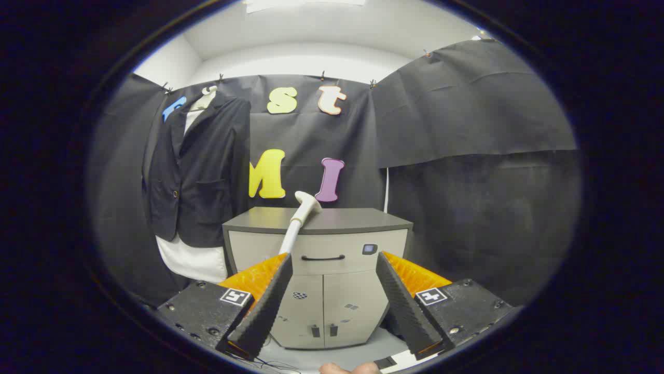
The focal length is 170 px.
<question>Work out which of the black handle at column 322, row 258 and the surface at column 409, row 195 is closer to the camera.</question>
<answer>black handle at column 322, row 258</answer>
<question>Find the real distance, not the image one, between the black handle at column 322, row 258 and the surface at column 369, row 142. Measure in inches. Just the number.</question>
<answer>35.0</answer>
<question>What depth would a depth sensor at the camera report for the surface at column 391, row 176? Measure in inches. Just the number.</question>
<answer>40.0</answer>
<question>How far does the camera sit from the surface at column 369, row 142? Measure in inches. Just the number.</question>
<answer>41.5</answer>
<question>please estimate depth for the surface at column 281, row 224
Measure in inches. Just the number.</question>
<answer>17.1</answer>
